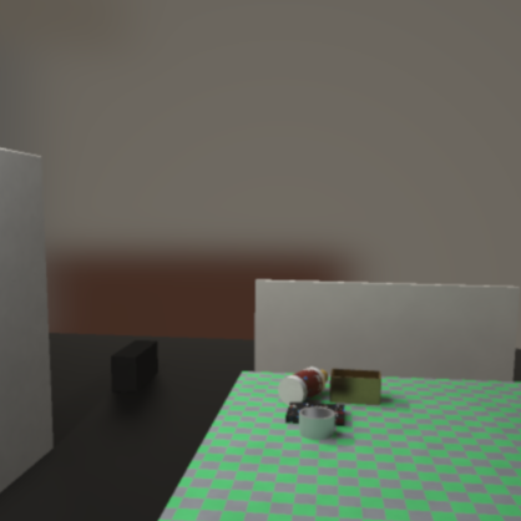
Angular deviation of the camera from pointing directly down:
85 deg
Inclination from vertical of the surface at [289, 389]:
0 deg
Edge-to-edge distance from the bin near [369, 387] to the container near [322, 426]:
148 millimetres
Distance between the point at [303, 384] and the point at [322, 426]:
179 millimetres
